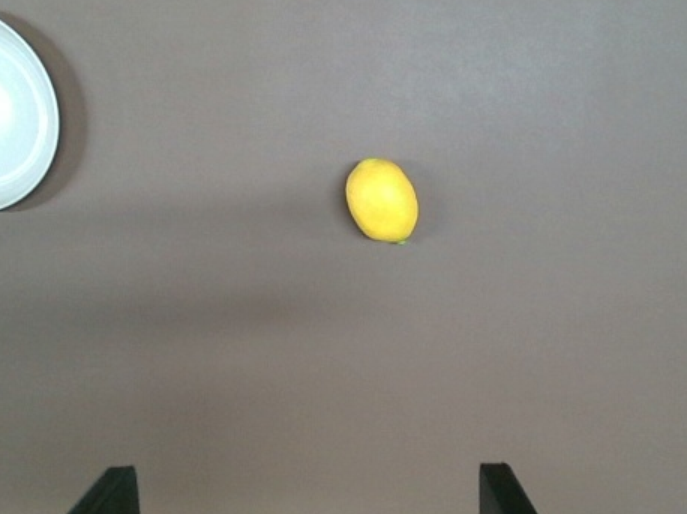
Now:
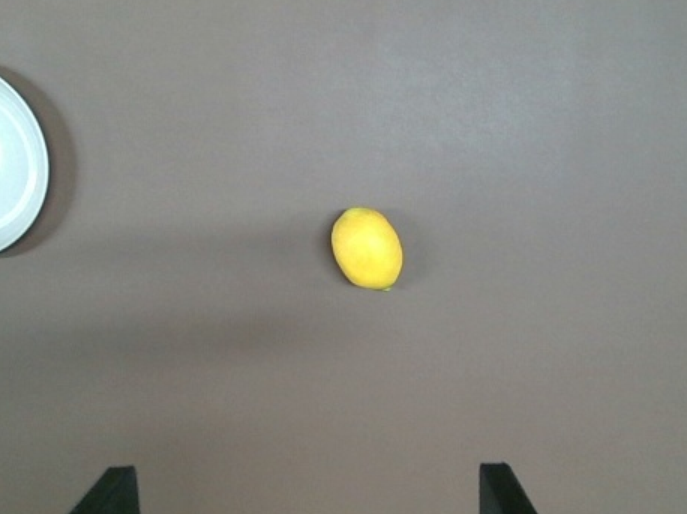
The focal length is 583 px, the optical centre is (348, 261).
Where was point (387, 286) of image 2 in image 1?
[402, 240]
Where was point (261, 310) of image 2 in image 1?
[275, 264]
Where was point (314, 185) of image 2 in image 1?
[328, 136]
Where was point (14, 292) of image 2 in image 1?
[28, 246]
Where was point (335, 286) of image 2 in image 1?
[349, 240]
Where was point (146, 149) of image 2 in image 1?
[157, 99]
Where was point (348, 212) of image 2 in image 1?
[363, 163]
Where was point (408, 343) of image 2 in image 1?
[423, 298]
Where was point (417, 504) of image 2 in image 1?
[431, 457]
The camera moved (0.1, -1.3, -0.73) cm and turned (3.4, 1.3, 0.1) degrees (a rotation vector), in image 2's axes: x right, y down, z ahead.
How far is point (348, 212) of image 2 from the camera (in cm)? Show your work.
Match in image 1: (363, 163)
Lens distortion: small
Without the rotation = (363, 163) rotated by (-3.4, -1.3, -0.1) degrees = (350, 198)
Parallax in y = 198 - 212 = -14 px
Pixels from centre = 198 - 261 = -63 px
Depth = (focal length × move down - pixels from centre × move ahead) / parallax = (583 × (-1.3) - (-63) × (-0.73)) / (-14) = (-757.9 - 45.99) / (-14) = -803.89 / (-14) = 57.4 cm
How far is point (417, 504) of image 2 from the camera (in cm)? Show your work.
Match in image 1: (431, 457)
Lens distortion: small
Without the rotation = (431, 457) rotated by (-3.4, -1.3, -0.1) degrees = (420, 496)
Parallax in y = 496 - 504 = -8 px, too small to triangulate
Estimated depth ≈ 64.6 cm
